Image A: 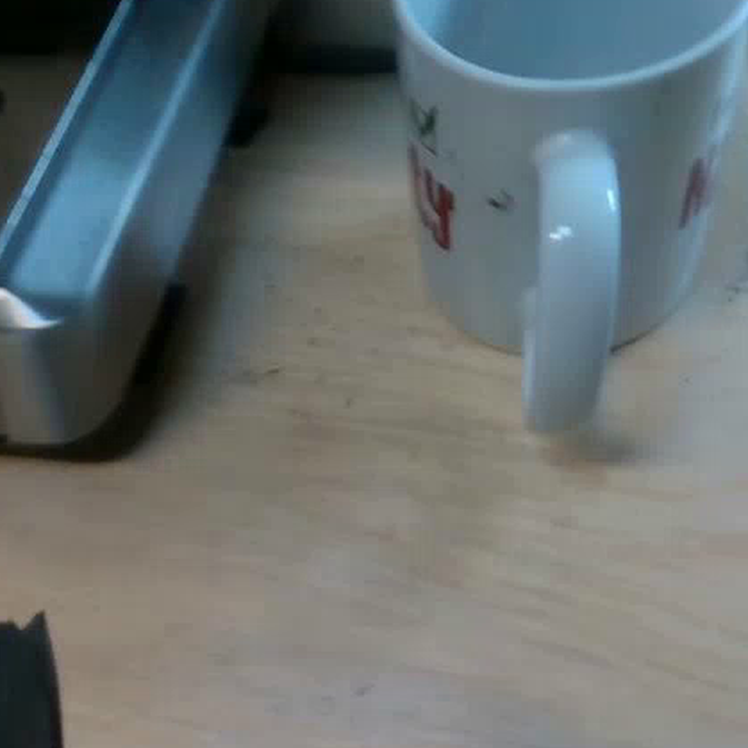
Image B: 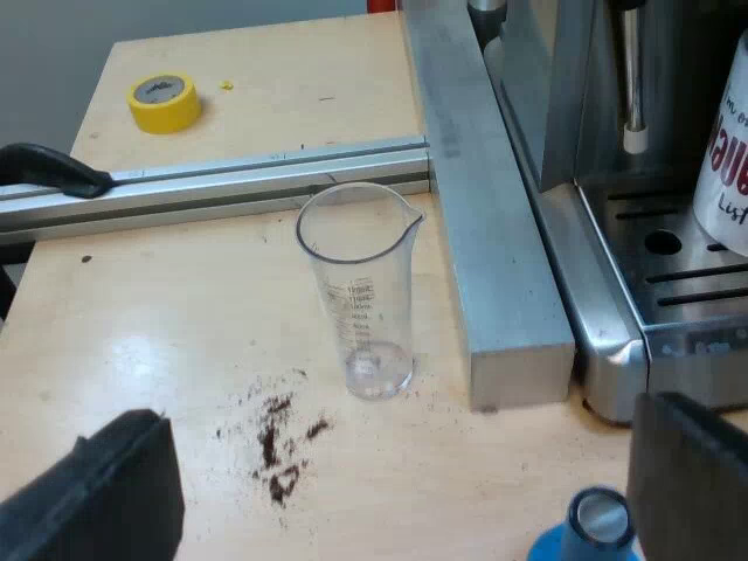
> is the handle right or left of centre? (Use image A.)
right
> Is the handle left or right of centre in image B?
left
